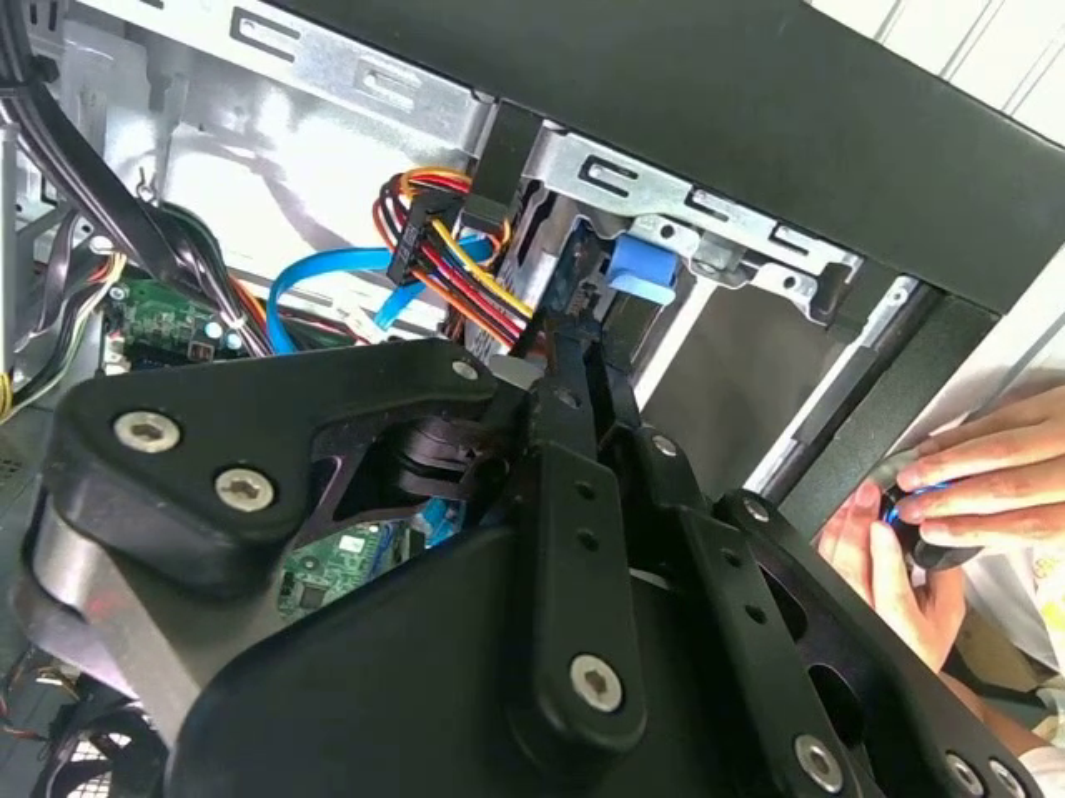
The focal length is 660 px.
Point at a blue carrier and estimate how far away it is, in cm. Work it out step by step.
Position in the image: (641, 266)
Opposite edges: (611, 259), (674, 280)
Span in the image = √((674 - 611)² + (280 - 259)²) = 66 px
Physical span ≈ 1.6 cm
Distance = focal length × physical span / span in the image = 660 × 1.6 / 66 = 16.0 cm
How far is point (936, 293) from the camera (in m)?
0.156
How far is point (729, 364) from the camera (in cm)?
25.5
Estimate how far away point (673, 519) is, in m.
0.101
